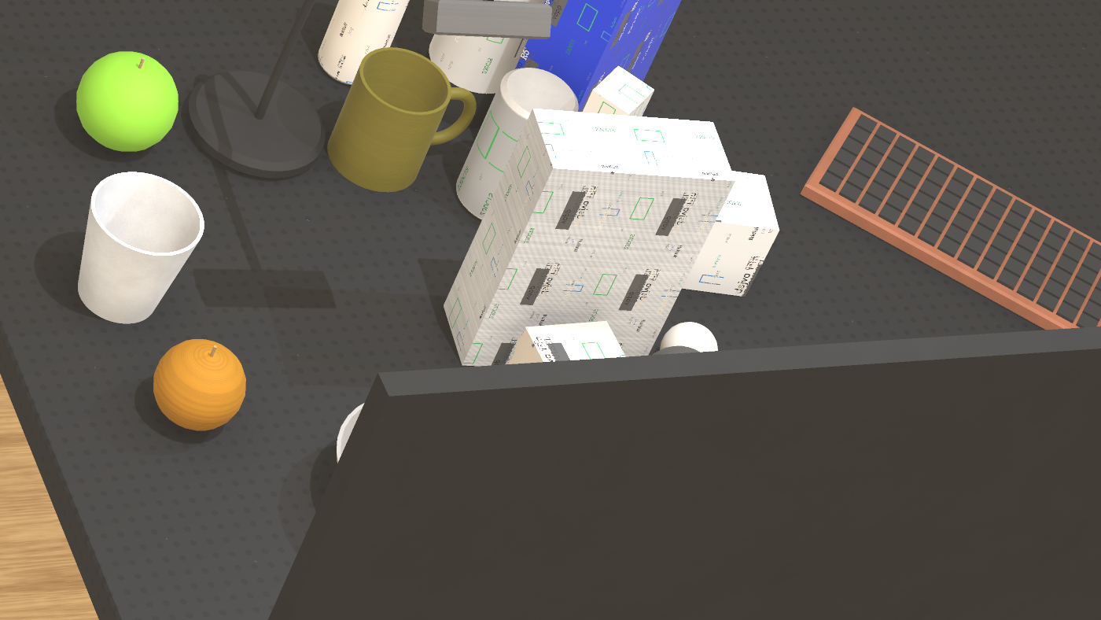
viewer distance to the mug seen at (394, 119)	358 cm
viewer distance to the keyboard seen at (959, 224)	383 cm
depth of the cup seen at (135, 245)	346 cm
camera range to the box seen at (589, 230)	344 cm
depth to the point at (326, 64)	371 cm
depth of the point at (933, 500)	314 cm
